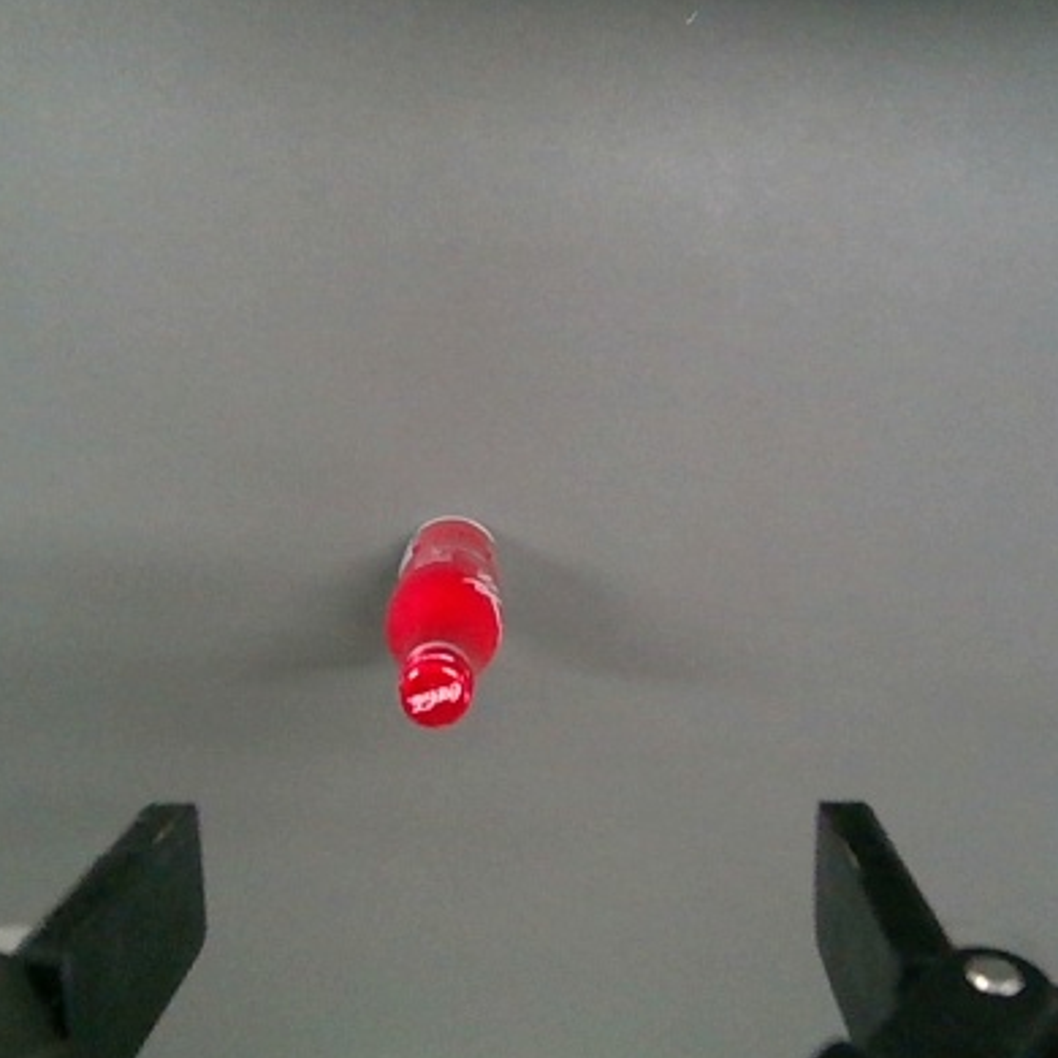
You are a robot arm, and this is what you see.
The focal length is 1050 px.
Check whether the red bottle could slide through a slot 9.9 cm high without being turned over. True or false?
False.
